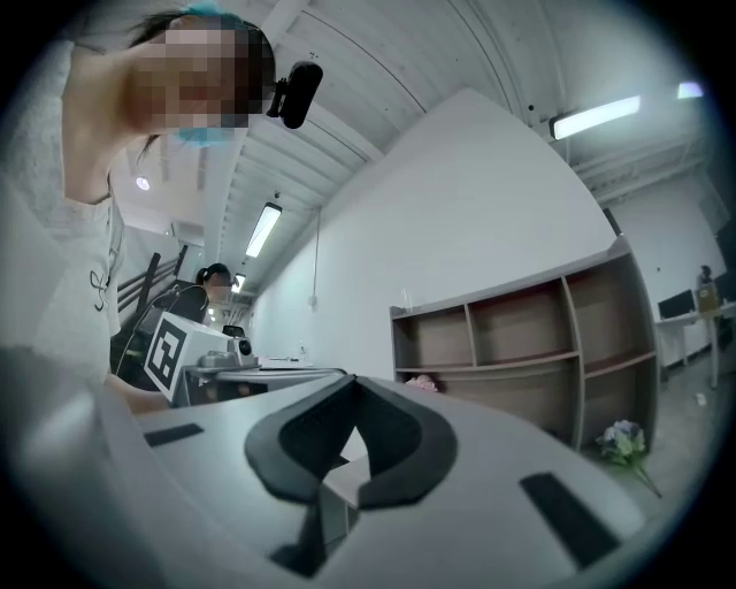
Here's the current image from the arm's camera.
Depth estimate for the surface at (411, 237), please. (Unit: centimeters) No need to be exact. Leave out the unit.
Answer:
93
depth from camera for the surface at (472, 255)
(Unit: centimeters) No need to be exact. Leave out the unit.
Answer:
66
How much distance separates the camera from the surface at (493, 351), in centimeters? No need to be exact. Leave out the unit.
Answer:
51
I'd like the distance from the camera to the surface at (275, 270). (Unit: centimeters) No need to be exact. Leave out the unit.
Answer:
311
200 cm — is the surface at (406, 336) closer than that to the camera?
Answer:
yes
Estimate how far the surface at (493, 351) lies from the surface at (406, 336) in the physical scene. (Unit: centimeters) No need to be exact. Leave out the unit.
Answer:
36
